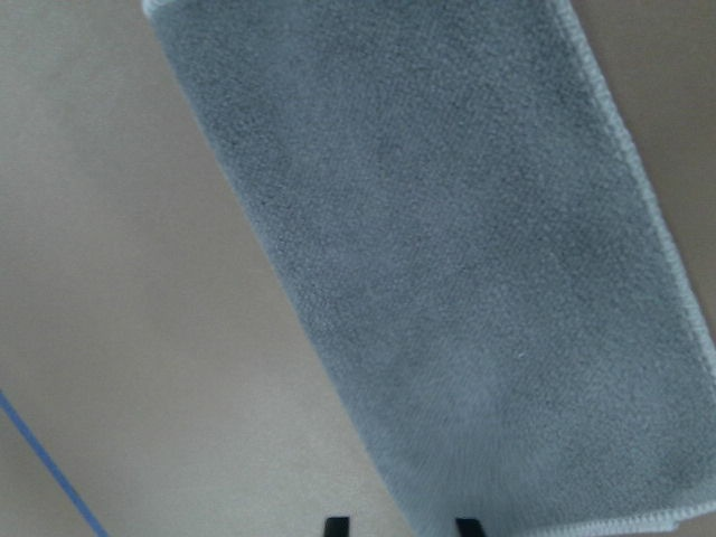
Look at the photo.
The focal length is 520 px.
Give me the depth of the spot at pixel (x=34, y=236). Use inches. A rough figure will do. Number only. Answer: 10
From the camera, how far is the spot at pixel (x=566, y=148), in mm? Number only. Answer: 169
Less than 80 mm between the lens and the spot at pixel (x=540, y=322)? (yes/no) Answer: no
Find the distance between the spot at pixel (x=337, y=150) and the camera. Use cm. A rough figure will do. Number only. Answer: 19
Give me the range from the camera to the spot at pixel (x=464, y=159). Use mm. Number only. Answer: 180
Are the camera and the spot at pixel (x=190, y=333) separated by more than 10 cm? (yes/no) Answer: yes
